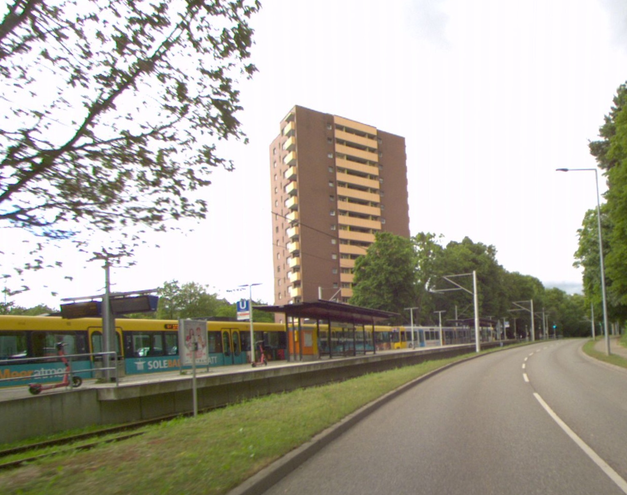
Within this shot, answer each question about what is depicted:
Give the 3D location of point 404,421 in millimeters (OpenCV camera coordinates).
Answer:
(1741, 3347, 8602)

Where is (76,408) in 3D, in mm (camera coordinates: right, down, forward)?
(-5785, 4249, 13615)

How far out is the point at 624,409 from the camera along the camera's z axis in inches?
300

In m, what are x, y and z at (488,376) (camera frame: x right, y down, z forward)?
(6.20, 4.49, 15.36)

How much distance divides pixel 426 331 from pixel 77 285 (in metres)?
51.6

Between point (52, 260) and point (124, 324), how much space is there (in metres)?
18.1

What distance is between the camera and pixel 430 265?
70.9 meters

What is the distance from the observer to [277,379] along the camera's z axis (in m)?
20.6

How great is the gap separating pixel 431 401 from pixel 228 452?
6247 mm

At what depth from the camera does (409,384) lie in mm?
13696

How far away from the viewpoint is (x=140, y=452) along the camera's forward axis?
7.33 m

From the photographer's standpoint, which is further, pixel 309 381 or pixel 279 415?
pixel 309 381

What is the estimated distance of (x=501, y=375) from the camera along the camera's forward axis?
15.4m

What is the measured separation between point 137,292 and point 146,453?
10.8 m

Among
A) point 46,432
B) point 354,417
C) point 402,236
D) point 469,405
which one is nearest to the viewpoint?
point 354,417

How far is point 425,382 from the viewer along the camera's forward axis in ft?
50.5

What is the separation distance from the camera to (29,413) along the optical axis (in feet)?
41.8

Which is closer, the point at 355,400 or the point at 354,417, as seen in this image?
the point at 354,417

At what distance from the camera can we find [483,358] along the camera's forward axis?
25.8m

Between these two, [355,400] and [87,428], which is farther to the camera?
[87,428]

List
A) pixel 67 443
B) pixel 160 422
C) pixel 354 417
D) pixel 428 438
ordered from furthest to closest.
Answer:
pixel 160 422 → pixel 67 443 → pixel 354 417 → pixel 428 438

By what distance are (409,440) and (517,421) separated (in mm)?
2132

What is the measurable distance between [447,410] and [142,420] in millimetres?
9559
